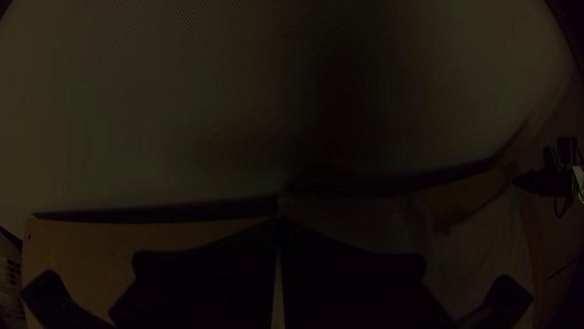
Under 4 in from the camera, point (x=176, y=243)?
no
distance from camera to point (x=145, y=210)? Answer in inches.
roughly 6.9 in
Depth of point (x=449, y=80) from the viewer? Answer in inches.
roughly 4.6 in
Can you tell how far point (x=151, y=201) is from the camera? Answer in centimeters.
roughly 16.9 cm
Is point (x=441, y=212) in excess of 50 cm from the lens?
no
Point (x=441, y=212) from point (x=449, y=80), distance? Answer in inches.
roughly 6.9 in
